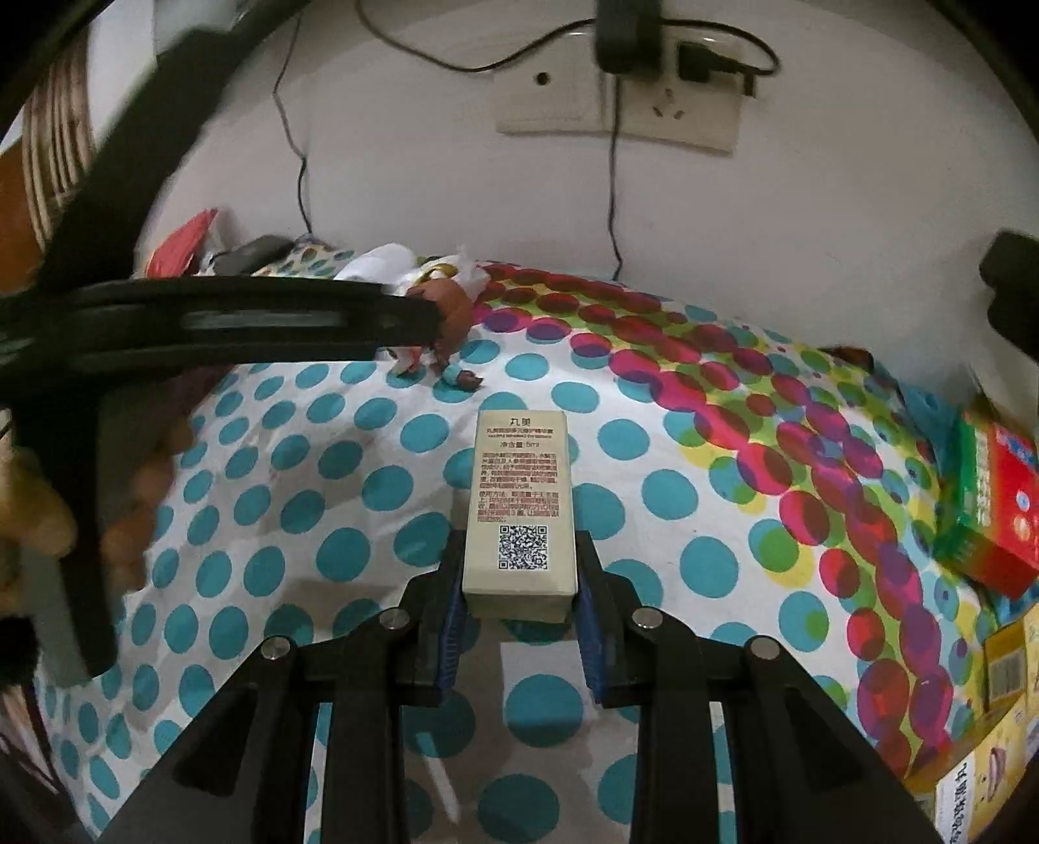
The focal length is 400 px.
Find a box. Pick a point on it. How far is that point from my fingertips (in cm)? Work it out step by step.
Where the fingertips would meet: at (522, 550), depth ≈ 12.9 cm
Box: at (519, 512), depth ≈ 10.8 cm
Forward = object depth - fingertip depth = 10.8 - 12.9 = -2.1 cm
Right of the fingertips ≈ -0.1 cm
Down from the fingertips ≈ -1.7 cm
Distance = √(forward² + right² + down²) = √((-2.1)² + (-0.1)² + (-1.7)²) = 2.7 cm
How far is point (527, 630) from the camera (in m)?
0.12
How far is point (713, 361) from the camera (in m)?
0.21
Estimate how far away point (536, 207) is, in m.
0.27
